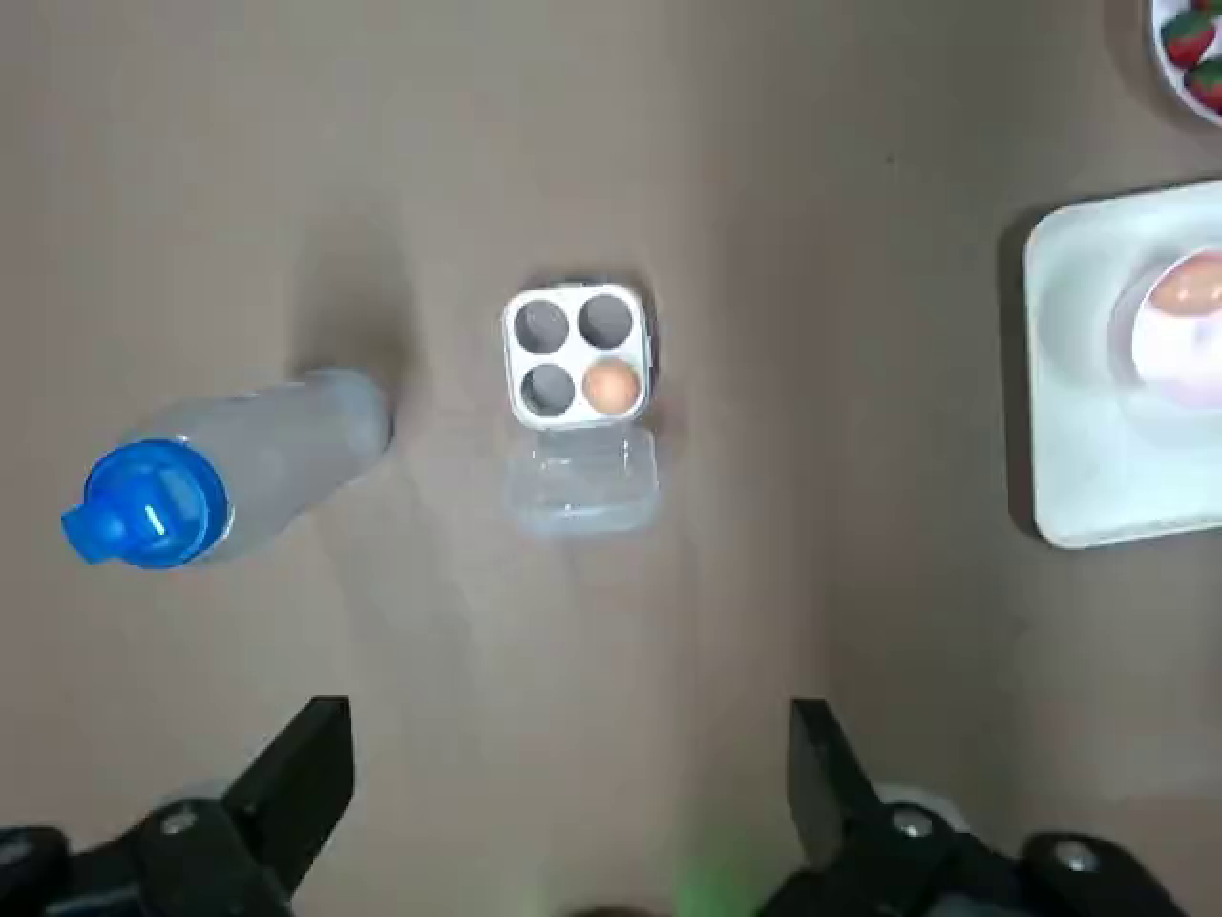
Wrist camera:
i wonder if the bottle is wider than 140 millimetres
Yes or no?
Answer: no
